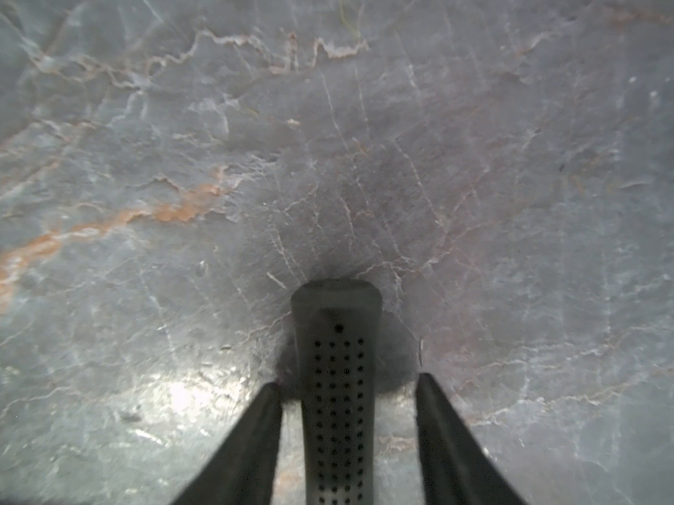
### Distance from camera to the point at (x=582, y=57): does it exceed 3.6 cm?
Yes

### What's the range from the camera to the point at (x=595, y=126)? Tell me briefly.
The estimated depth of the point at (x=595, y=126) from the camera is 9.2 cm.

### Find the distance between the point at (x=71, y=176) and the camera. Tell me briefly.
The point at (x=71, y=176) sits 8.9 cm from the camera.

